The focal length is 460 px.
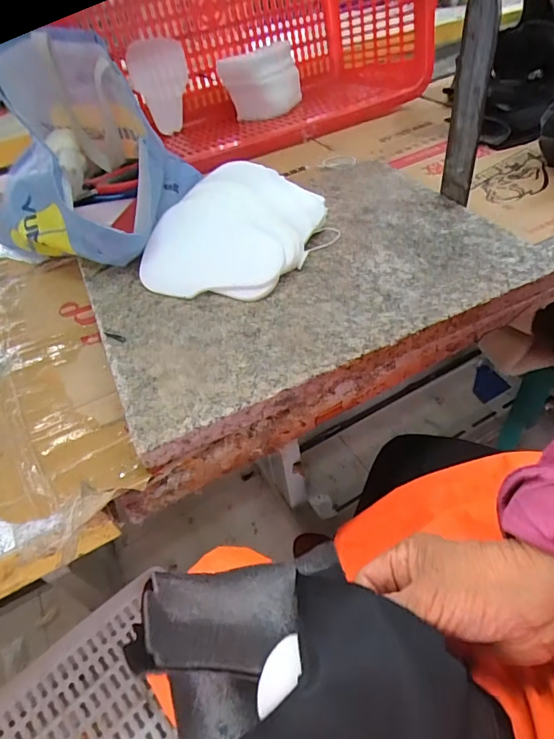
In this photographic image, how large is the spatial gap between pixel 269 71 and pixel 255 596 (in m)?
0.87

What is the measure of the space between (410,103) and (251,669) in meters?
0.86

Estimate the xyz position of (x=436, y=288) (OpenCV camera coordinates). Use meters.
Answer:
(0.141, -0.072, 0.401)

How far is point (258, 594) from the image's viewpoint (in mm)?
282

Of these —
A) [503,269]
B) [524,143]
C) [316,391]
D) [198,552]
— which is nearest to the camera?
[316,391]

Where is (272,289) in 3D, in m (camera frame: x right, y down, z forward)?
(-0.004, -0.074, 0.419)

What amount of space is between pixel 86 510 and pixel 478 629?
0.24 meters

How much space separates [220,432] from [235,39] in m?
0.90

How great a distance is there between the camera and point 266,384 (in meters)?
0.34

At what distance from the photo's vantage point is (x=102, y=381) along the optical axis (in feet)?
1.30

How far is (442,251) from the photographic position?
0.44 metres

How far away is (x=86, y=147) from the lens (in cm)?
62.9

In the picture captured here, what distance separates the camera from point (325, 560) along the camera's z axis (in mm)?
304

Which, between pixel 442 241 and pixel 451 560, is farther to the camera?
pixel 442 241

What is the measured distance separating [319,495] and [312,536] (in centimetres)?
17.2

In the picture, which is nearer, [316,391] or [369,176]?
[316,391]

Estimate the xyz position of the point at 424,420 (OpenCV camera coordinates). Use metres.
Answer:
(0.386, 0.134, 1.192)

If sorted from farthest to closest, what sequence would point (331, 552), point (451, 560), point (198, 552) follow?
point (198, 552)
point (331, 552)
point (451, 560)

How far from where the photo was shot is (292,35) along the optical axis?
87.5cm

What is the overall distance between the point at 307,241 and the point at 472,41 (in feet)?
0.74

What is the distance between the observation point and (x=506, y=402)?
1162 millimetres

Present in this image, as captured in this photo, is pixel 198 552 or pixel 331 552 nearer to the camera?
pixel 331 552

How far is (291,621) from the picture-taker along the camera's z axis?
0.888 feet
